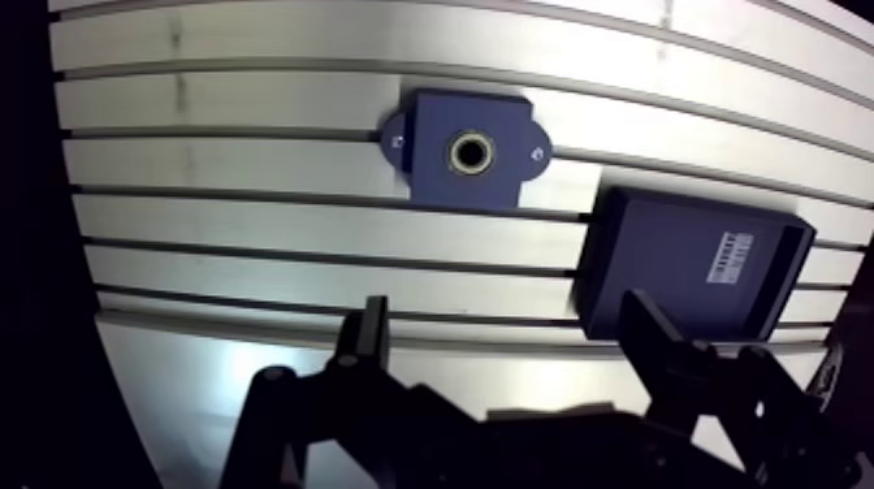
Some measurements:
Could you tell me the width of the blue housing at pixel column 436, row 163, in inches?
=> 3.0 inches
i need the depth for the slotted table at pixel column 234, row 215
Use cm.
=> 37.0 centimeters
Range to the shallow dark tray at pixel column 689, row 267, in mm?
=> 385 millimeters
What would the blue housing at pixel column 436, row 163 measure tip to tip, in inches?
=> 4.7 inches
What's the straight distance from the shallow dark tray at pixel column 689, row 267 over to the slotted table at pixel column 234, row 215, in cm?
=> 37.9 centimeters
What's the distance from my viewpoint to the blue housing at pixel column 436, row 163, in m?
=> 0.325 meters
